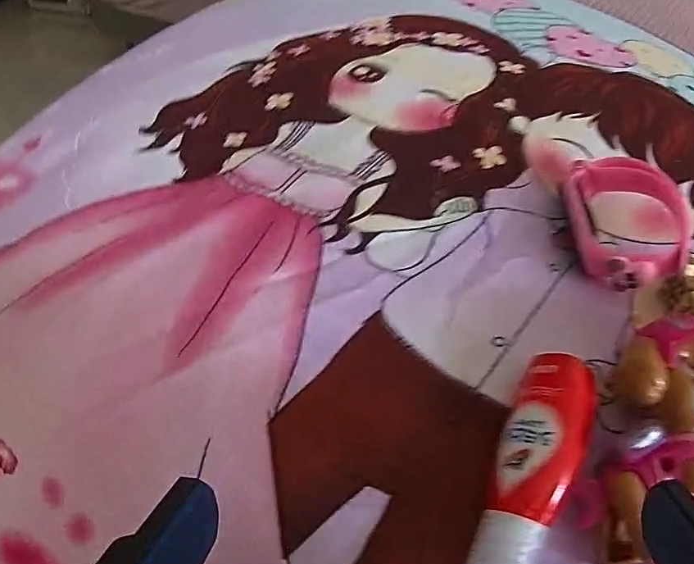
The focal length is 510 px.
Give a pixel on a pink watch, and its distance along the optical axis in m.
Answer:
(626, 219), 0.192 m

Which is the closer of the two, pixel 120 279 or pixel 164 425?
pixel 164 425

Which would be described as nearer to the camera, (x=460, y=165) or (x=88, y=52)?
(x=460, y=165)

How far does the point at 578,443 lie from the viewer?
0.122 metres

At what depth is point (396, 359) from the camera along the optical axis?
0.527 feet

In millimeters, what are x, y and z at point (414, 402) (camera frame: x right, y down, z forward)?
(21, 37, 152)

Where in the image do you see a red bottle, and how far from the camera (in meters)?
(540, 461), 0.121 meters

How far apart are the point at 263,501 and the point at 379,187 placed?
13.0 cm

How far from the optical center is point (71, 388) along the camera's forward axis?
6.19 inches

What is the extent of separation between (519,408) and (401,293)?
60mm

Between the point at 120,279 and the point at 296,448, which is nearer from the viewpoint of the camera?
the point at 296,448

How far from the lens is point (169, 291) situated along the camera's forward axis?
0.180 m

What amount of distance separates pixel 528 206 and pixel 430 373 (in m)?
0.089

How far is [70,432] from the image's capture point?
0.486 feet

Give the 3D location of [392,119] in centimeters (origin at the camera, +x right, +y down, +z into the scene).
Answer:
(2.0, -7.8, 23.1)

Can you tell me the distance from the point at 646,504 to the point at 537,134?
18.0 cm

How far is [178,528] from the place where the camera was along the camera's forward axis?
0.086m

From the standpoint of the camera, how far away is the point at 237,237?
0.194 meters

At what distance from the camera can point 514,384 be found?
0.153 m
